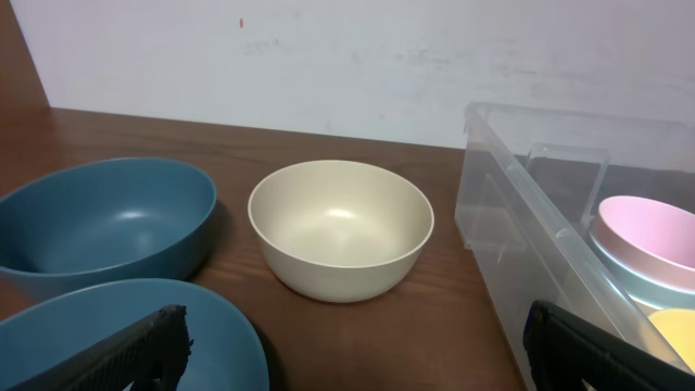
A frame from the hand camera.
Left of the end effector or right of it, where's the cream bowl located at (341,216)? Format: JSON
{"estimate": "left"}
